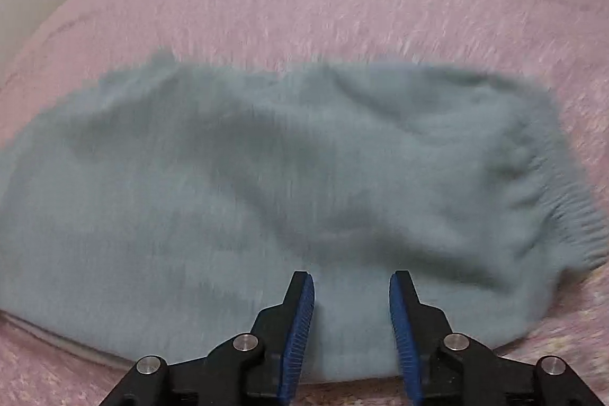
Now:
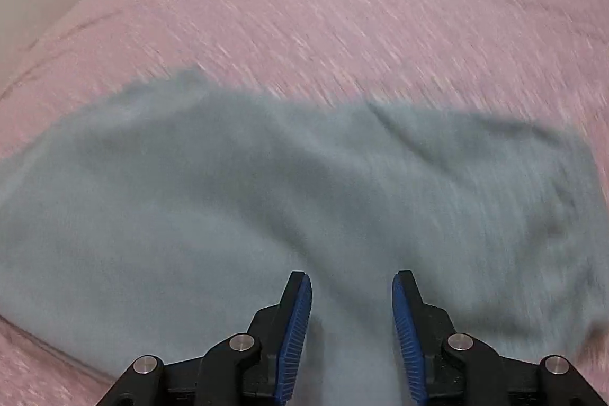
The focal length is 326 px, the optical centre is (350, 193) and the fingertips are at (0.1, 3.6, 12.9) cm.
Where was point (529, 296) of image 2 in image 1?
[497, 245]
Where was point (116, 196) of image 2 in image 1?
[97, 175]
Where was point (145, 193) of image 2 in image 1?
[124, 169]
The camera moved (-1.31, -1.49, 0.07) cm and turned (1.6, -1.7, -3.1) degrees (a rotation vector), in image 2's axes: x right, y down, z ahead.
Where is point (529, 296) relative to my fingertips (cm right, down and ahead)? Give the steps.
Match in image 1: (497, 245)
Lens distortion: too large to triangulate
Depth by eye ≈ 12.7 cm
Right of the camera ≈ 8.2 cm
Down from the camera ≈ 4.7 cm
Offset = (right, down, depth) − fingertips = (8.2, 4.7, 12.7) − (0.1, 3.6, 12.9) = (8.1, 1.1, -0.2) cm
Between the fingers? no
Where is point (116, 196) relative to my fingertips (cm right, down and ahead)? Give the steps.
Match in image 1: (97, 175)
Lens distortion: too large to triangulate
Depth by eye ≈ 16.4 cm
Right of the camera ≈ -14.6 cm
Down from the camera ≈ 0.2 cm
Offset = (right, down, depth) − fingertips = (-14.6, 0.2, 16.4) − (0.1, 3.6, 12.9) = (-14.7, -3.4, 3.5) cm
Between the fingers? no
